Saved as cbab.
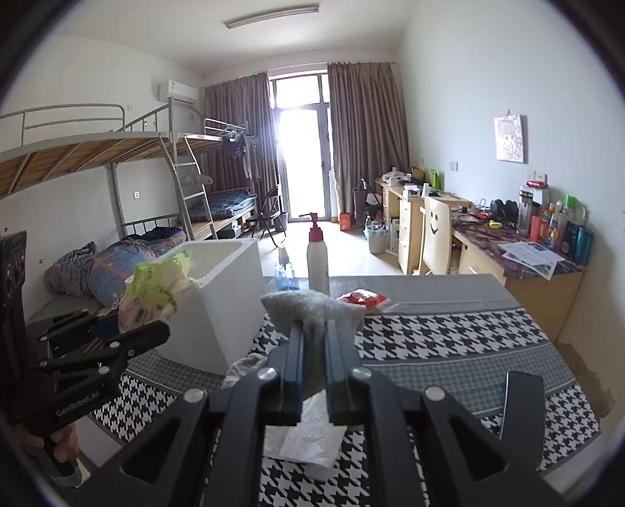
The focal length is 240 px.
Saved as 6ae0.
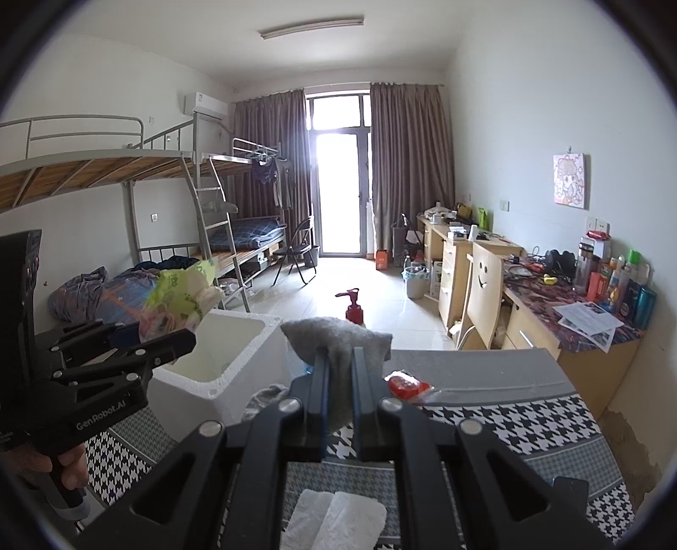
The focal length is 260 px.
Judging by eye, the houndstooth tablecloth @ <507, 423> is 1.0 feet from the camera.
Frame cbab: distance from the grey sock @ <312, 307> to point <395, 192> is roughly 7.5 feet
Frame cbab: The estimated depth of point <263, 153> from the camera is 11.5 feet.
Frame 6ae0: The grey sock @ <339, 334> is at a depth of 0.4 feet.
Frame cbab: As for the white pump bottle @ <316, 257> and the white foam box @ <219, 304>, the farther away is the white pump bottle.
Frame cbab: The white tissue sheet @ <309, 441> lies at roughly 0.7 feet from the camera.
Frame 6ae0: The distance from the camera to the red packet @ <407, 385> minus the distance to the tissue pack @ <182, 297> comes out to 0.8 feet.
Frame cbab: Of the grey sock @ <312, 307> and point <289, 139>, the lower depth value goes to the grey sock @ <312, 307>.
